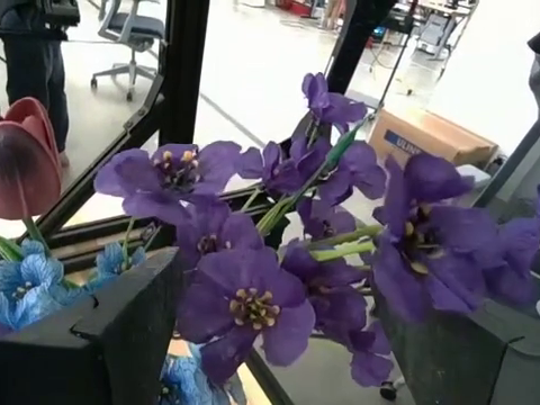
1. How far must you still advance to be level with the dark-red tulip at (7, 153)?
Around 3.0 cm
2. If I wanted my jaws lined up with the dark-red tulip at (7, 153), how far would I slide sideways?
Left: 9.6 cm
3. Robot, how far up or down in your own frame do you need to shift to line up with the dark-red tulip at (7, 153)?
Up: 2.9 cm
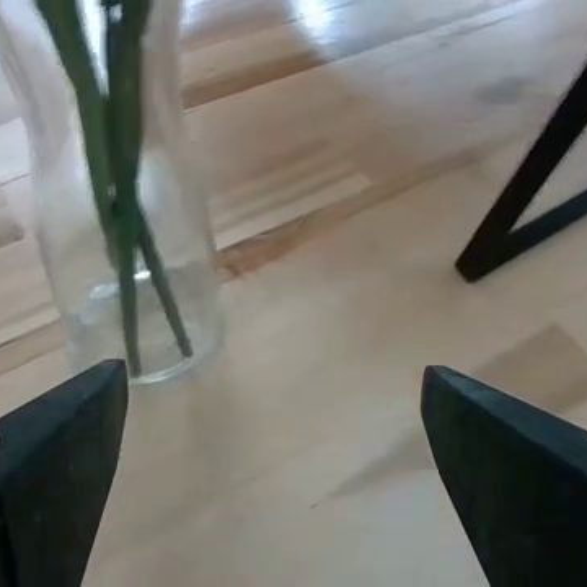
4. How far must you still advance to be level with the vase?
Around 4.6 cm
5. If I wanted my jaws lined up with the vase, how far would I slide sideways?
Left: 4.1 cm
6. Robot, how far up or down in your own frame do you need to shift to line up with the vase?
Up: 2.4 cm
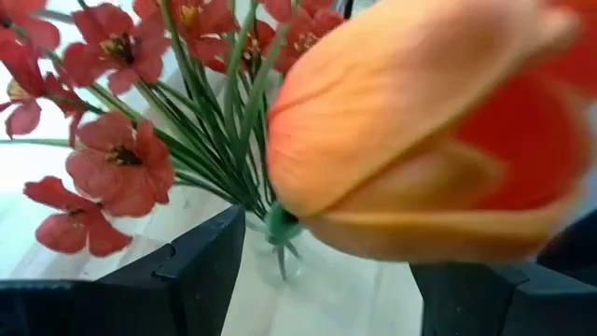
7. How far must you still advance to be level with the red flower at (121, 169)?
Around 1.8 cm
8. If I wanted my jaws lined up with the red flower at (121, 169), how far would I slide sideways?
Left: 8.3 cm
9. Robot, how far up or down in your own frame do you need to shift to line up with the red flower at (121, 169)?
Up: 1.4 cm
